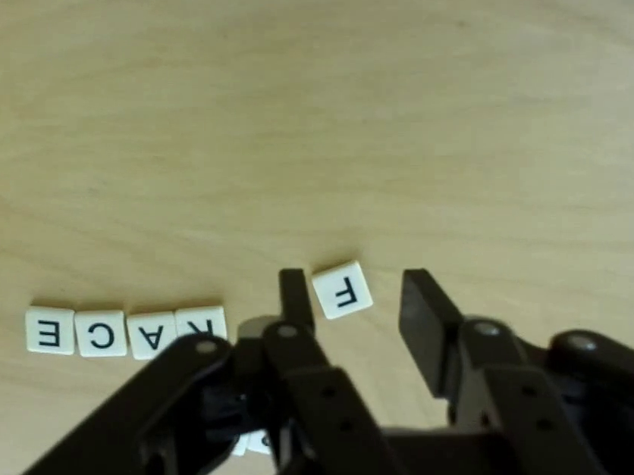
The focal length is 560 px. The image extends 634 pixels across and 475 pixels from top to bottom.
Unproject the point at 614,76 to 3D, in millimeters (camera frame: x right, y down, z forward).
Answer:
(98, -53, 197)

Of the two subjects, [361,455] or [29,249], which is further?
[29,249]

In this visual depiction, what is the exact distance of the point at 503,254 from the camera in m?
0.217

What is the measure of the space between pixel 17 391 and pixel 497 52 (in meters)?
0.225

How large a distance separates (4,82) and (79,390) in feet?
0.411

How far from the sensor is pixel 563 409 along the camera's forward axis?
98mm

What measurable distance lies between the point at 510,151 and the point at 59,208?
16.3 cm

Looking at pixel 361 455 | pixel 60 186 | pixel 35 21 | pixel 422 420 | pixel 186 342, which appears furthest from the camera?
pixel 422 420

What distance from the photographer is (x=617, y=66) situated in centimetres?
19.5

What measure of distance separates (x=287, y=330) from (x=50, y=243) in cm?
12.1

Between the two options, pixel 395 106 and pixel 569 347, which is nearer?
pixel 569 347

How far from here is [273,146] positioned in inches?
7.69

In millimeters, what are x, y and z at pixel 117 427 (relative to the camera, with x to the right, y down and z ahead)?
(-34, 32, 91)

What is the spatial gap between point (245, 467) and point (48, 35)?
0.191m

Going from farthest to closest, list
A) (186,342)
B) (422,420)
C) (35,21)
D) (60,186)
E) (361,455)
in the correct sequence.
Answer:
(422,420) → (60,186) → (35,21) → (186,342) → (361,455)

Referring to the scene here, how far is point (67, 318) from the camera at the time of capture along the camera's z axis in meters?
0.207

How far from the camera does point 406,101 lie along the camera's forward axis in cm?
19.4

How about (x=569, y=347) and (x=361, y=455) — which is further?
(x=569, y=347)

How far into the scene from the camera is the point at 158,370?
10.8cm

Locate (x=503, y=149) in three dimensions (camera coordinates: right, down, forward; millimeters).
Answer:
(64, -31, 202)

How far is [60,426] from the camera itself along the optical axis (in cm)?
22.9

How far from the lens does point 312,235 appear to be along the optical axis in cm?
20.8

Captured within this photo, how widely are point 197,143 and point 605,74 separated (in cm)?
13.8
